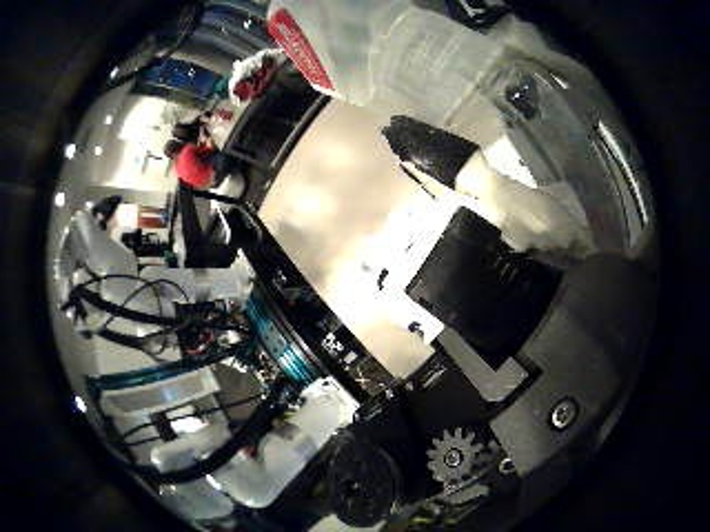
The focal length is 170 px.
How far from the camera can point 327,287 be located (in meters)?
0.41

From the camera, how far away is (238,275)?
46.1cm

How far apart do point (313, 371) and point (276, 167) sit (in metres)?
1.59

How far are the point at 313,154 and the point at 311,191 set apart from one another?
125 mm

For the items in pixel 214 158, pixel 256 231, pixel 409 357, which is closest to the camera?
pixel 409 357

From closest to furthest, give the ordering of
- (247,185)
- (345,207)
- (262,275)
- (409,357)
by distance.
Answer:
(409,357)
(345,207)
(262,275)
(247,185)

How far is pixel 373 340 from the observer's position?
356mm

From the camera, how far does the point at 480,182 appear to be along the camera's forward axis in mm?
85

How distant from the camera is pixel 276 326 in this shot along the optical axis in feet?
1.38

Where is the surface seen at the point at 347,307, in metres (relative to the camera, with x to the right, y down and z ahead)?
(-0.016, 0.104, 0.385)

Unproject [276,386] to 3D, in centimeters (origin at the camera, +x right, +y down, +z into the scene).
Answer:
(-22.4, 35.9, 38.6)

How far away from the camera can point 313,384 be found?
356mm

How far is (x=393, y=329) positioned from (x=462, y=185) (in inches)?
12.23

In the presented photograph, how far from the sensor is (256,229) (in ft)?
2.78

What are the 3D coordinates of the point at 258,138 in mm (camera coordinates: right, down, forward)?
(-1212, -1577, 1631)

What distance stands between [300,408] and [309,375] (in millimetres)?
106

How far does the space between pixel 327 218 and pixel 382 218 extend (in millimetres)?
143

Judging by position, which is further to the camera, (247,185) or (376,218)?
(247,185)

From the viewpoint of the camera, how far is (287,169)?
48.1 cm

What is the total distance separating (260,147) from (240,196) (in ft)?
2.09

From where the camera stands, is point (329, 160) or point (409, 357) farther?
point (329, 160)

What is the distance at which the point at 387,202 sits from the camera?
34.4 centimetres
